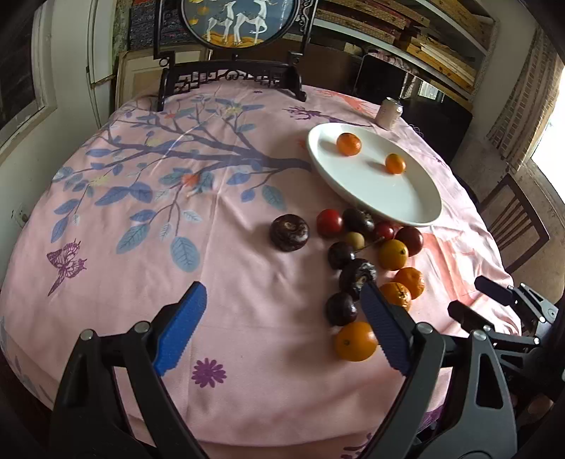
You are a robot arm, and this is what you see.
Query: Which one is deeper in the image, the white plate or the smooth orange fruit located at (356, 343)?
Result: The white plate
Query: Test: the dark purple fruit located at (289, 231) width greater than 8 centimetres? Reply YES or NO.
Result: NO
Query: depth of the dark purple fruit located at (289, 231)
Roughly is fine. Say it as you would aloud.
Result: Twenty-two centimetres
